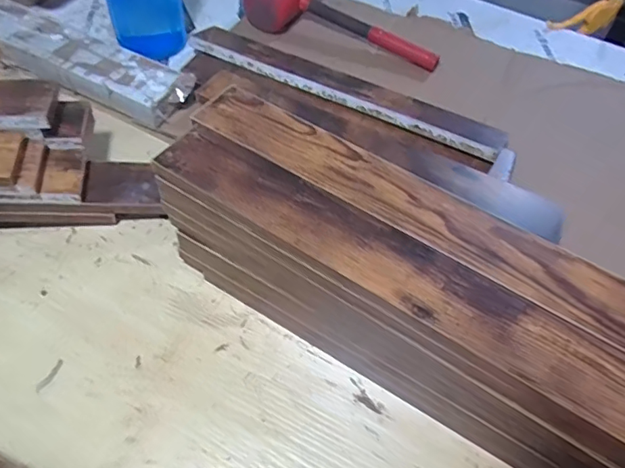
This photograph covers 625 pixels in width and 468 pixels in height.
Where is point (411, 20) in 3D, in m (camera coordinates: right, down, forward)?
(0.171, -0.367, 0.906)

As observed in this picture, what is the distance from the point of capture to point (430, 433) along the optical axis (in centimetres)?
46.4

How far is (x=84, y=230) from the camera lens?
1.889 feet

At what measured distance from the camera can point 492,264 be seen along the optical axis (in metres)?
0.400

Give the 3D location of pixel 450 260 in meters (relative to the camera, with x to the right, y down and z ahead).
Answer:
(0.104, 0.020, 0.399)

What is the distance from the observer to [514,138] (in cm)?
102.0

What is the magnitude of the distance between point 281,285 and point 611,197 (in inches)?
32.47

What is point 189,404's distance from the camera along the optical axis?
469 millimetres

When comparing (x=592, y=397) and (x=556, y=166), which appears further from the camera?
(x=556, y=166)

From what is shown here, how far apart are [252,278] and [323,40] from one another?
52.8 centimetres

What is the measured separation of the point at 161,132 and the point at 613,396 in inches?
22.73

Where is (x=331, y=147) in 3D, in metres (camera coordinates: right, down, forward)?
(0.017, -0.077, 0.469)

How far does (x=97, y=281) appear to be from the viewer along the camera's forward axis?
0.544 m

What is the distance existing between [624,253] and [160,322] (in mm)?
965

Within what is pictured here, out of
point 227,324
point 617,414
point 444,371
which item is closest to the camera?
point 617,414

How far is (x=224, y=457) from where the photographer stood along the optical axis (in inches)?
17.45

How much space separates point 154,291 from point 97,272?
6.6 centimetres

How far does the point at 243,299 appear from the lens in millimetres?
528

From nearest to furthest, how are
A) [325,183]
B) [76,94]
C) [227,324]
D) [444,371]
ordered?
[444,371] → [325,183] → [227,324] → [76,94]

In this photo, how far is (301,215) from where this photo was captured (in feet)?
1.382

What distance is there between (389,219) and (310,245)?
71 mm
